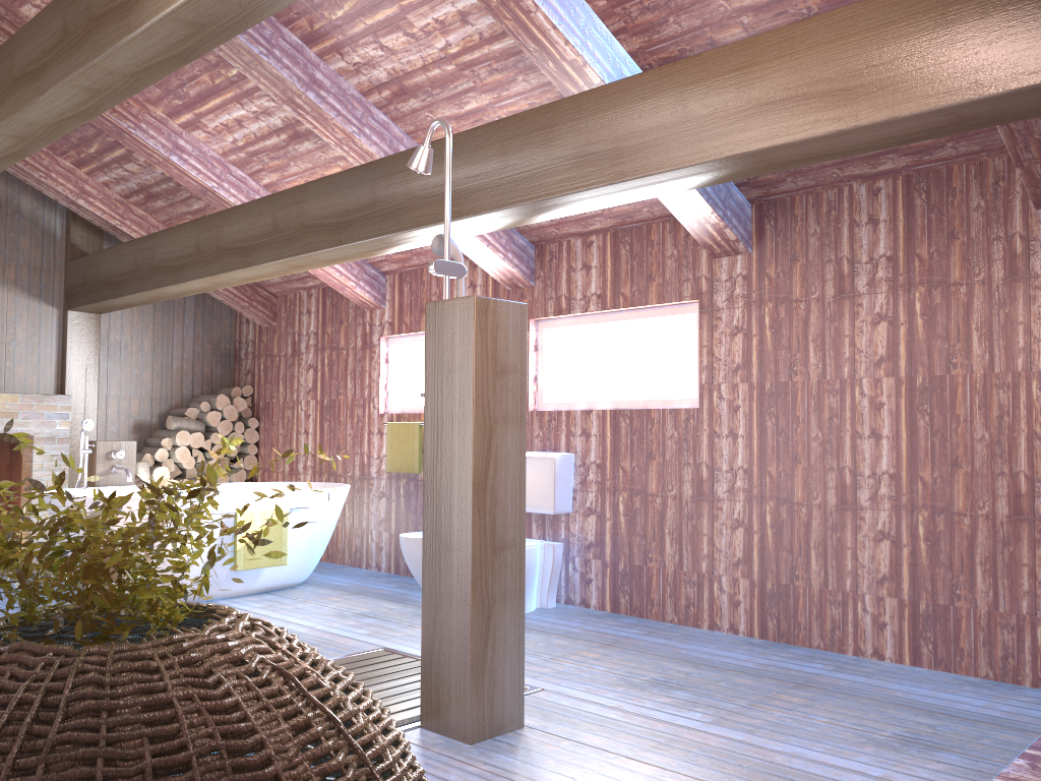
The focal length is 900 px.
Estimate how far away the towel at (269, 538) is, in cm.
544.1
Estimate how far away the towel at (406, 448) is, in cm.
641.4
